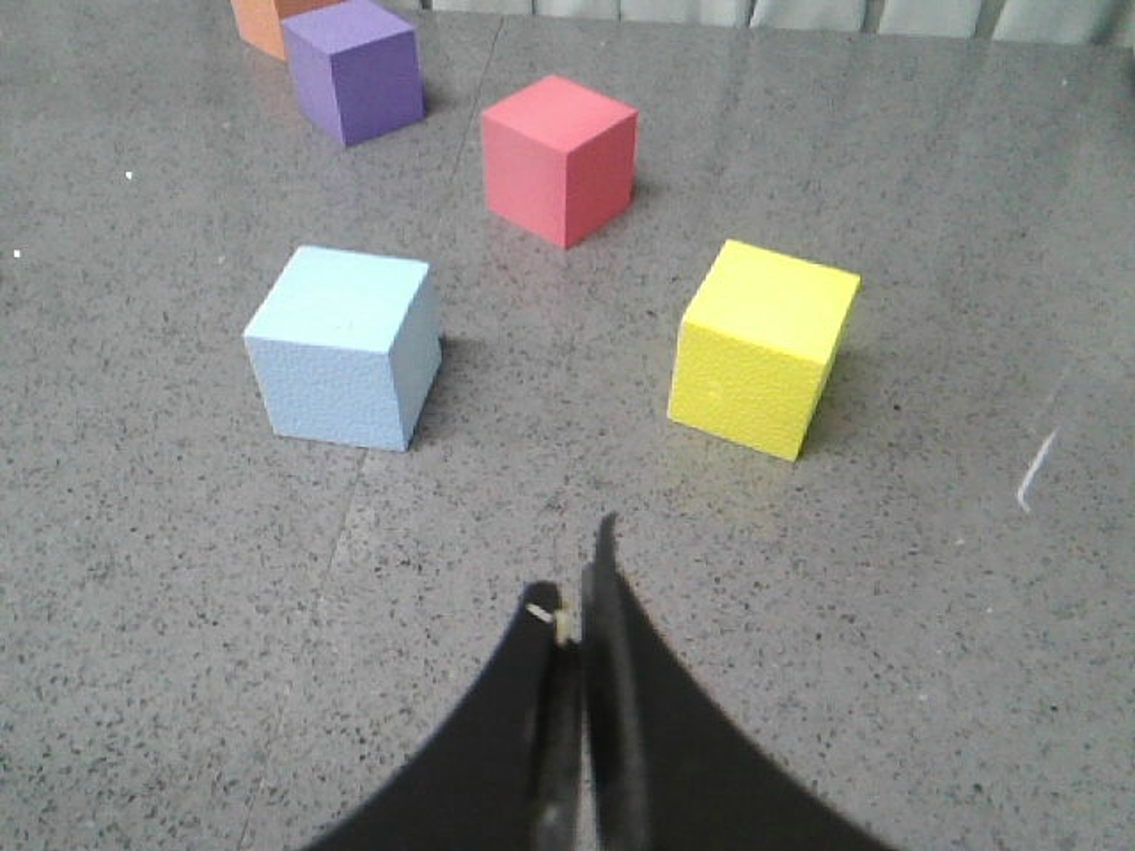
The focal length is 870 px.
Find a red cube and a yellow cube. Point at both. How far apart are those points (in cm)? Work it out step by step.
Red cube: at (559, 158), depth ≈ 44.8 cm
Yellow cube: at (763, 348), depth ≈ 34.6 cm
Difference in the image plane ≈ 13.2 cm
Depth difference = 44.8 - 34.6 = 10.2 cm
Straight-line distance = √(difference in the image plane² + depth difference²) = √(13.2² + 10.2²) = 16.7 cm
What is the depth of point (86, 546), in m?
0.344
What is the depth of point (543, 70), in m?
0.635
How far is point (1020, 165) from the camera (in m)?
0.556
